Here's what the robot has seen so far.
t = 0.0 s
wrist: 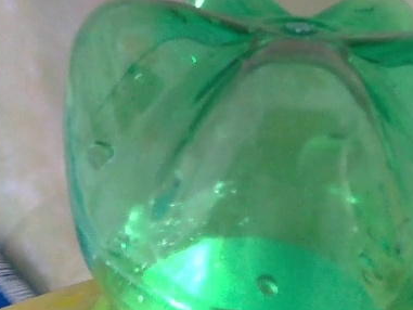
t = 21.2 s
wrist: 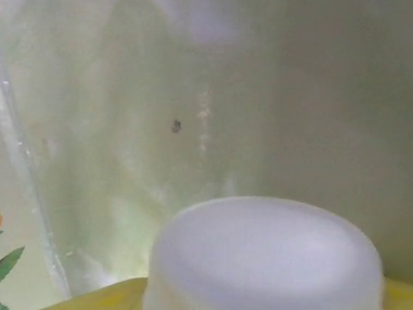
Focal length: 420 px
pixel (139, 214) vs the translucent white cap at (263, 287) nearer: the translucent white cap at (263, 287)
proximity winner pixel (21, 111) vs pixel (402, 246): pixel (402, 246)
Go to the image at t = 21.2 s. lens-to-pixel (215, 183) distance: 3.8 inches
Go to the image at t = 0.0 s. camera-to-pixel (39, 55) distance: 6.2 inches
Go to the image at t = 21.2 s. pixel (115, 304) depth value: 3.2 inches
